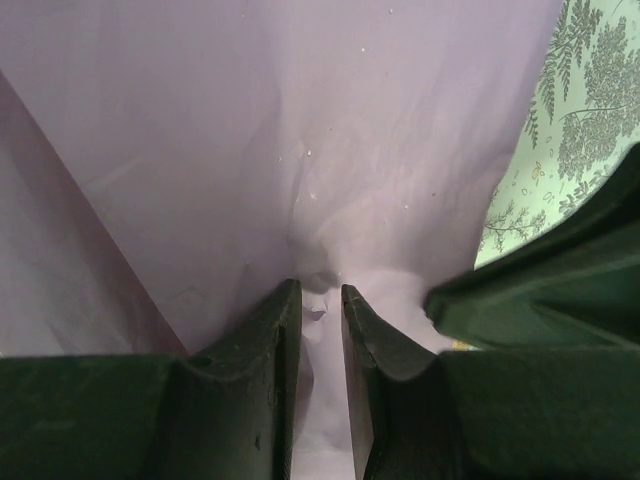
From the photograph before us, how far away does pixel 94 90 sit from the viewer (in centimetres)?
9.2

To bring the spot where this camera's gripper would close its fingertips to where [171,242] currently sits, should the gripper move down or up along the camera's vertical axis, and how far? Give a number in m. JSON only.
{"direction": "up", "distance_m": 0.018}

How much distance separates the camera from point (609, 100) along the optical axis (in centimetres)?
28.0

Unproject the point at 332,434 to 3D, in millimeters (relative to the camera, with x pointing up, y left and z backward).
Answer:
(-90, -8, -181)

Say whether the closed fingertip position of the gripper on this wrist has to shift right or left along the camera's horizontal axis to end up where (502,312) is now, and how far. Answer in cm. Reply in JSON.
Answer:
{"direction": "right", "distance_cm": 6.9}

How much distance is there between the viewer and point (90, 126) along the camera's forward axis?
0.094 m

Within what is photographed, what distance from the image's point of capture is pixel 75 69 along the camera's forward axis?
0.089 metres

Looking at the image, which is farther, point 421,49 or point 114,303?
point 421,49

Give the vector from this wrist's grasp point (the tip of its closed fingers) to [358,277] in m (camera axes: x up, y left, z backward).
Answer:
(0.004, -0.016, -0.012)

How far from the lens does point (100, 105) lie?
0.308 ft

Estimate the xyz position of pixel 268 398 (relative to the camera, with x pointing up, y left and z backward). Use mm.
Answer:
(-35, 11, -87)

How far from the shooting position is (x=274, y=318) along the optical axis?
104mm

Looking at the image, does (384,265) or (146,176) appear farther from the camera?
(384,265)

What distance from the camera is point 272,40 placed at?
0.112 m

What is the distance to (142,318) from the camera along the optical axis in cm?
11.9

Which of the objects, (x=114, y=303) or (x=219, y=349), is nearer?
(x=219, y=349)

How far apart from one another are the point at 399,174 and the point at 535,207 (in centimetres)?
16.0

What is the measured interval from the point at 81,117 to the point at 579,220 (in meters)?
0.182

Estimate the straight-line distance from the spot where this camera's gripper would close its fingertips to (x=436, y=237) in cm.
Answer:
6.2

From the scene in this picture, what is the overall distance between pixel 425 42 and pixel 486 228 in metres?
0.125

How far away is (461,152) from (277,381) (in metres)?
0.120

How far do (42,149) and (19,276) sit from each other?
32 millimetres

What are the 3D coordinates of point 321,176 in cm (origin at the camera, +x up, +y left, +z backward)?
(2.2, -0.2, -13.6)

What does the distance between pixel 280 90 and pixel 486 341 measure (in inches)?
4.65

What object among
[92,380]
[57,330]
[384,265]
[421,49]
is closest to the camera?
[92,380]

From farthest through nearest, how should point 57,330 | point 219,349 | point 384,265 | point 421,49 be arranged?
point 384,265, point 421,49, point 57,330, point 219,349

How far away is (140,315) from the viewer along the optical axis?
118mm
